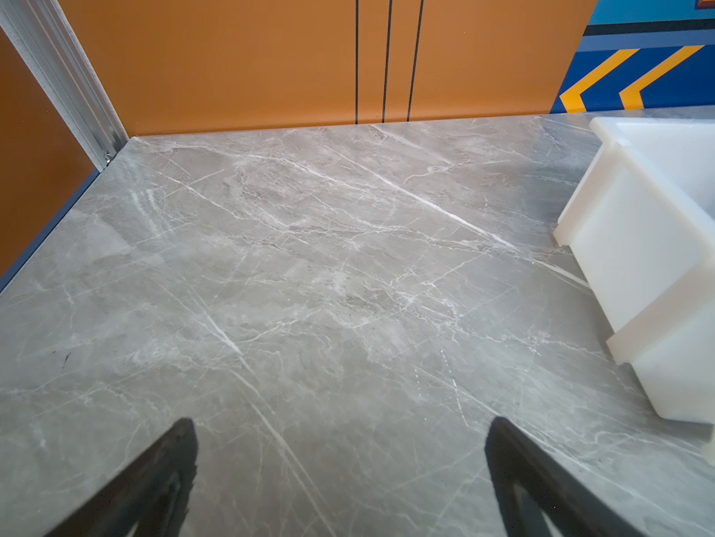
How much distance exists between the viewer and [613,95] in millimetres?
429

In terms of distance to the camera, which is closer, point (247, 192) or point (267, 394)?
point (267, 394)

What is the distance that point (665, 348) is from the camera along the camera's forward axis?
15.3 cm

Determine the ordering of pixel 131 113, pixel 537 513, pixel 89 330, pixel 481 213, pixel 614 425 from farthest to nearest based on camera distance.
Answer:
pixel 131 113 → pixel 481 213 → pixel 89 330 → pixel 614 425 → pixel 537 513

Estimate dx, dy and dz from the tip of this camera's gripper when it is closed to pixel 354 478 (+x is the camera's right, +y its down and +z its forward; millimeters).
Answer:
(3, 44, 51)

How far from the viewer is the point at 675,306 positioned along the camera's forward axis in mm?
146

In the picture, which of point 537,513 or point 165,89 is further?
point 165,89

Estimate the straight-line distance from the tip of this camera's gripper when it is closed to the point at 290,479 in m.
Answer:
0.073

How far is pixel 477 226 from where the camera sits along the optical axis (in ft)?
0.847

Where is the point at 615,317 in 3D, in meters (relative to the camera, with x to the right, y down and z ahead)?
(0.161, 0.028, 0.195)

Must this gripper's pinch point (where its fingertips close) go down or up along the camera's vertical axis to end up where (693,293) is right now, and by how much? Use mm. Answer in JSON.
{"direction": "up", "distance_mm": 39}

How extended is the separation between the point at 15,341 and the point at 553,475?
293mm

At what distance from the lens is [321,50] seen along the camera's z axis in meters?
0.357

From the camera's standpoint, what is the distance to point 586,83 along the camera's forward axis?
0.414m

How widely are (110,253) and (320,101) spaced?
29.6cm

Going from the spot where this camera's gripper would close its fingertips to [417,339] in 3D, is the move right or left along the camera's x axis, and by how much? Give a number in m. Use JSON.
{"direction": "right", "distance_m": 0.042}

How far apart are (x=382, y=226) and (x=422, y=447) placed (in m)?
0.158

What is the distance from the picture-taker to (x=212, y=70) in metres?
0.359

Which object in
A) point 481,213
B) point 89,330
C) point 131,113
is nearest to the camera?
point 89,330

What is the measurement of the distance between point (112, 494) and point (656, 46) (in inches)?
24.42

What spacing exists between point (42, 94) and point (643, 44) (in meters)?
0.716

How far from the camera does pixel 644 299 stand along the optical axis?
17.1cm

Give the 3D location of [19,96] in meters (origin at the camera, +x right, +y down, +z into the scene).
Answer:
(-0.347, -0.164, 0.291)

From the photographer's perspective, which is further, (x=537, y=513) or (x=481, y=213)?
(x=481, y=213)

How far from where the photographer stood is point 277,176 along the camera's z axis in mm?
305

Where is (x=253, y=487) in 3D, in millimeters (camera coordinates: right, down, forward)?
(-50, 97, 142)

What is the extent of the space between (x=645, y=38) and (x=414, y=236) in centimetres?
41.5
